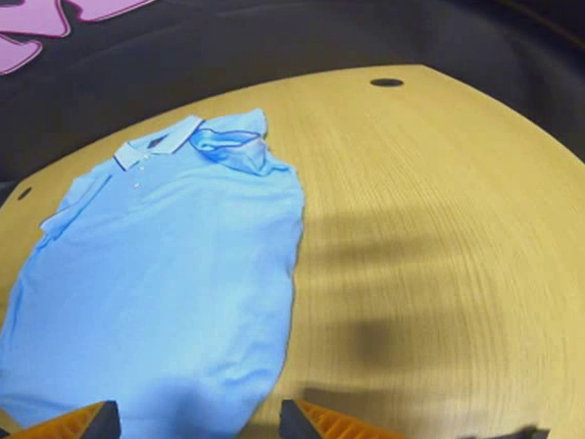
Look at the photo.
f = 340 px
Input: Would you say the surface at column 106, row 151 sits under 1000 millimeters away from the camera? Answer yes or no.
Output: Yes.
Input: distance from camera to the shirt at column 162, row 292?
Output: About 282 millimeters from the camera.
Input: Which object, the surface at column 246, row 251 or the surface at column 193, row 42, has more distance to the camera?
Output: the surface at column 193, row 42
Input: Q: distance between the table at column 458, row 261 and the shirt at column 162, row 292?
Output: Around 268 millimeters, point to point.
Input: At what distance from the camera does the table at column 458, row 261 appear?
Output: It's about 242 millimeters away.
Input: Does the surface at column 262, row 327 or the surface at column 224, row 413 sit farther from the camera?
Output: It's the surface at column 262, row 327.
